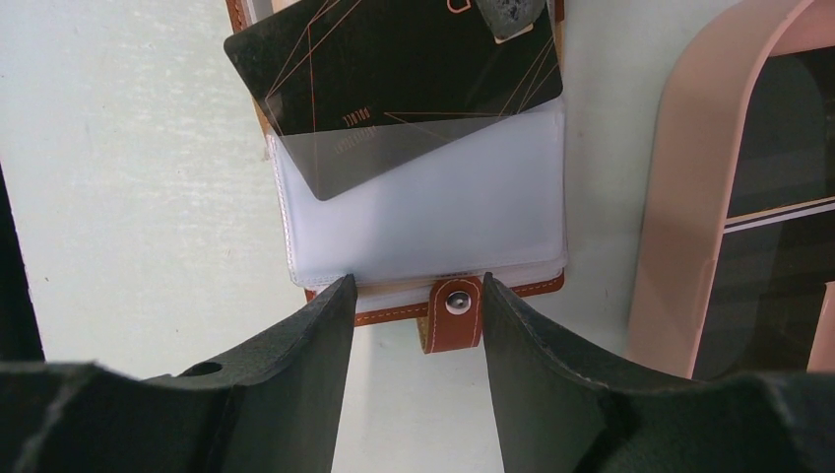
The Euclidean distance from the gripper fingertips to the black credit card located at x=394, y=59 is 73 millimeters.
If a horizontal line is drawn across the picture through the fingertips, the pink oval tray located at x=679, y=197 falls above it.
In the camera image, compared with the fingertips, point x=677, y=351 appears lower.
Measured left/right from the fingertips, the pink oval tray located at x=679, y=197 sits 90 millimeters right.
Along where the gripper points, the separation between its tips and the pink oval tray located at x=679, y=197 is 19 millimeters.
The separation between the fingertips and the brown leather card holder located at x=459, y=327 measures 26 millimeters.
